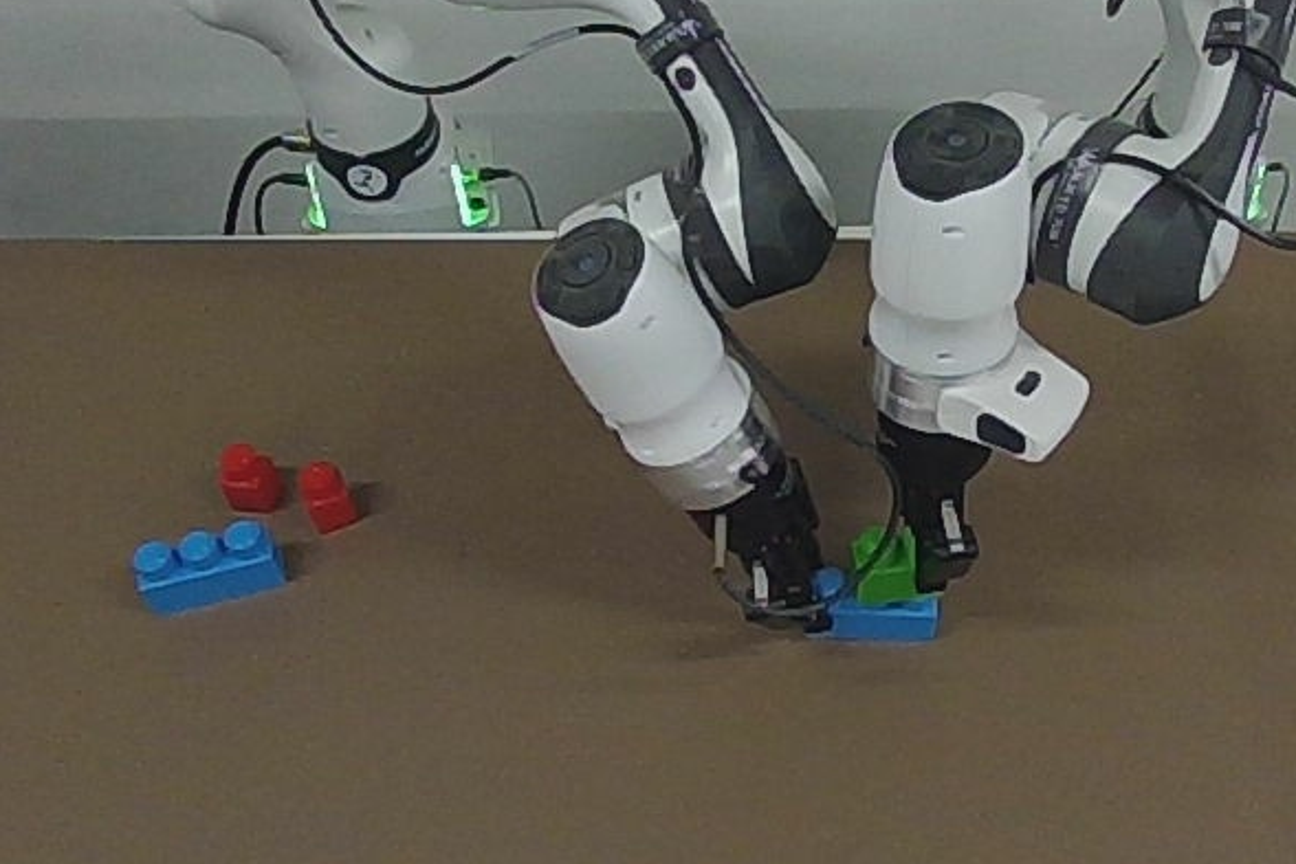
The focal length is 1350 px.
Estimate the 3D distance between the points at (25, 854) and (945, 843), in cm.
61.2
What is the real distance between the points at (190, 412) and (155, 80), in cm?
93.0
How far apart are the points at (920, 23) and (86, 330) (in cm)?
111.7
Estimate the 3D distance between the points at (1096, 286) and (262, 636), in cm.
64.7
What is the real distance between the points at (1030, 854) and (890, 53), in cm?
126.3
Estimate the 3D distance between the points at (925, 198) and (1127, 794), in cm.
46.3
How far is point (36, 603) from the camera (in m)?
1.00
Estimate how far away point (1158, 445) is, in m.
1.11
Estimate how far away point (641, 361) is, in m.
0.75
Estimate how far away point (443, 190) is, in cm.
134.3
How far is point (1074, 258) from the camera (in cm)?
75.8
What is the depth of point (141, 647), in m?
0.98
